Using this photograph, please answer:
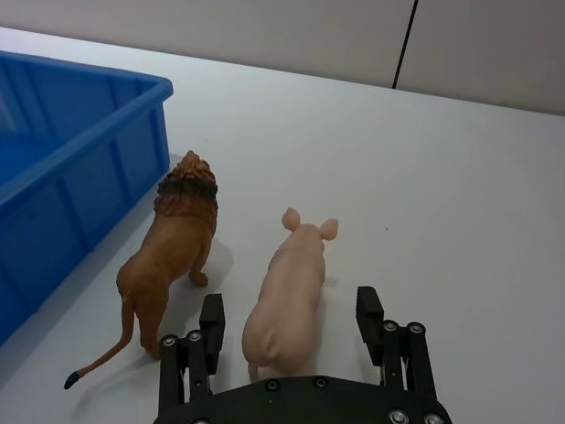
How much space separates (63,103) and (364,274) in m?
0.275

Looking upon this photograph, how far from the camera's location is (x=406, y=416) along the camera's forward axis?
0.329 feet

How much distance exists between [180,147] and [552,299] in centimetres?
30.7

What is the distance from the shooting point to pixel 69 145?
0.629 feet

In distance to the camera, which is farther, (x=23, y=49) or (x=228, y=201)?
(x=23, y=49)

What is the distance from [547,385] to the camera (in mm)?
182

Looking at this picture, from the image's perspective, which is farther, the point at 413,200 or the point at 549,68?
the point at 549,68

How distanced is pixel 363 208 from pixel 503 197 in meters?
0.125

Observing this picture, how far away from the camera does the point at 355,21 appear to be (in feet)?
1.454

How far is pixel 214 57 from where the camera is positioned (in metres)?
0.517

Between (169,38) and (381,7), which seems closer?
(381,7)

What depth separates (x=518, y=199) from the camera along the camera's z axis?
0.987ft

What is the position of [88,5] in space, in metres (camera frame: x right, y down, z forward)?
(-0.279, -0.296, 0.509)

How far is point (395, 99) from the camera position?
43.3 cm

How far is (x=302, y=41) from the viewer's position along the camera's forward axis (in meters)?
0.476

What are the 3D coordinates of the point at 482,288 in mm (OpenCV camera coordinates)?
(126, 49, 227)

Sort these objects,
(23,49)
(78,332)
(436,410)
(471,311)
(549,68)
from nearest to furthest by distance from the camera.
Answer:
1. (436,410)
2. (78,332)
3. (471,311)
4. (549,68)
5. (23,49)

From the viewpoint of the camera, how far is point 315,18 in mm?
454

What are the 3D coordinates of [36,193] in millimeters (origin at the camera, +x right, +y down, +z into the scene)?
(-116, -9, 168)

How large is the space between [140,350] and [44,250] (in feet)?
0.240

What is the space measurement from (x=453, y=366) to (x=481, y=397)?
0.018 meters

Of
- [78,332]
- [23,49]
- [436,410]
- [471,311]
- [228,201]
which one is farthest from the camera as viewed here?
[23,49]

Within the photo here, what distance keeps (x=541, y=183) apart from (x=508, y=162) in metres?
0.036
